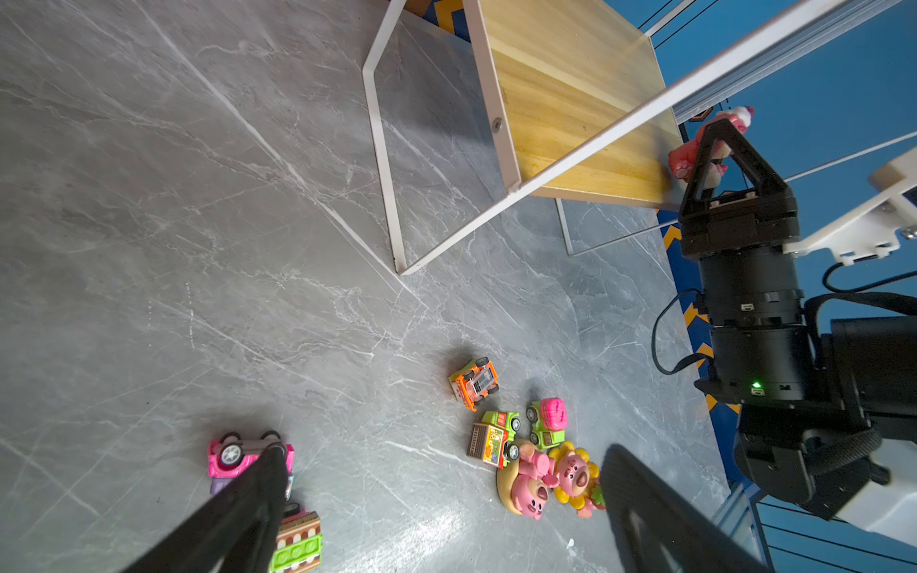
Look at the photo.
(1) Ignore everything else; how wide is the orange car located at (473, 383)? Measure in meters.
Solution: It measures about 0.045 m.
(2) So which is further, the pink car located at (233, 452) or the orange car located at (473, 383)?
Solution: Probably the orange car.
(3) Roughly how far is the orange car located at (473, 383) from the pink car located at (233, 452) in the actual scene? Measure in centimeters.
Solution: The distance is about 17.9 cm.
